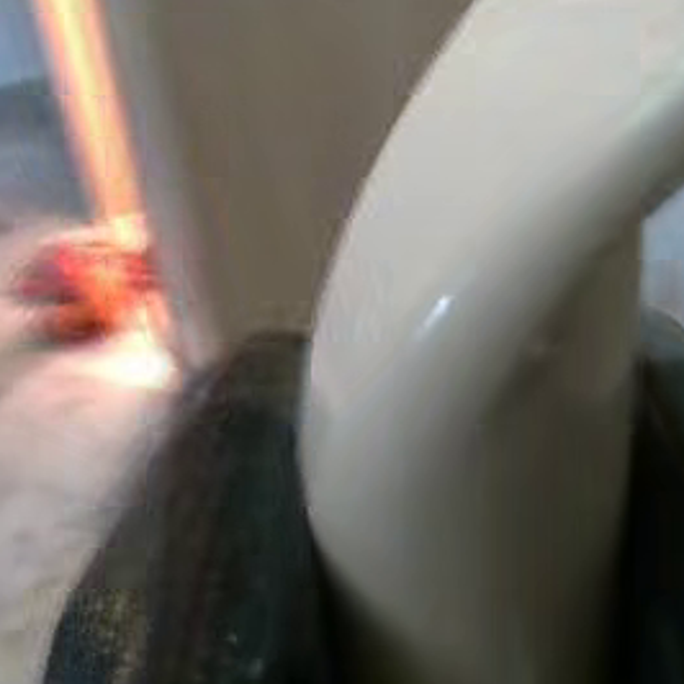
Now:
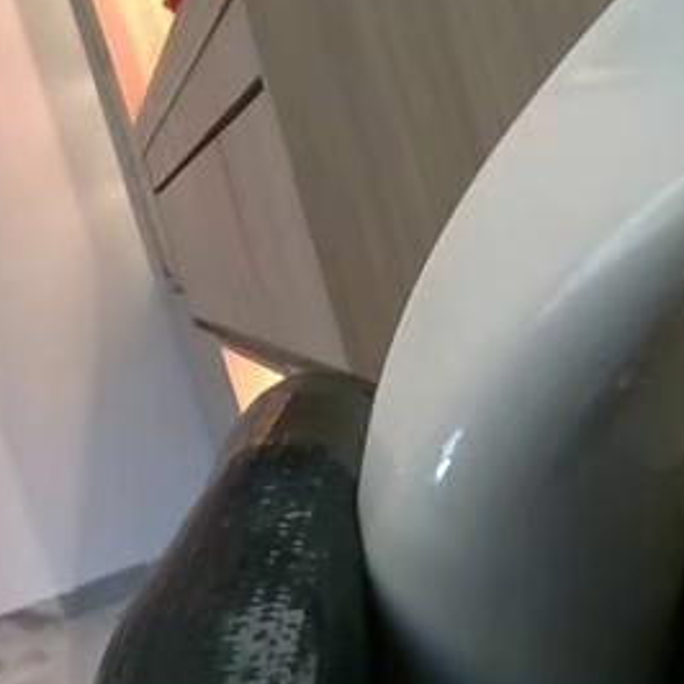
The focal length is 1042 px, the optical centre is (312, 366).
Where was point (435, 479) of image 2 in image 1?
moved
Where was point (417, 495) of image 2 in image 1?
moved
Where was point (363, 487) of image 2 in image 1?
on the gripper
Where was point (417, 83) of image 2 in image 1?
out of view
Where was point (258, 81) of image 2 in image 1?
out of view
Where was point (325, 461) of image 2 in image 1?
on the gripper
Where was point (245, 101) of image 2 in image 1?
out of view
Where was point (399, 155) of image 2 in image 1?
out of view
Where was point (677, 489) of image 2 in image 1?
on the gripper
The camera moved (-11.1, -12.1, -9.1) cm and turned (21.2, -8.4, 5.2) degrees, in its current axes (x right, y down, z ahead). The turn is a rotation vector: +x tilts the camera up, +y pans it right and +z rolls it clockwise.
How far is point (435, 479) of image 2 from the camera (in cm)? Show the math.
Same point in image 1: it moved, so can't triangulate
Depth by eye ≈ 5.9 cm
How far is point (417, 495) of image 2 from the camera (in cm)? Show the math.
Same point in image 1: it moved, so can't triangulate
Depth by eye ≈ 6.0 cm
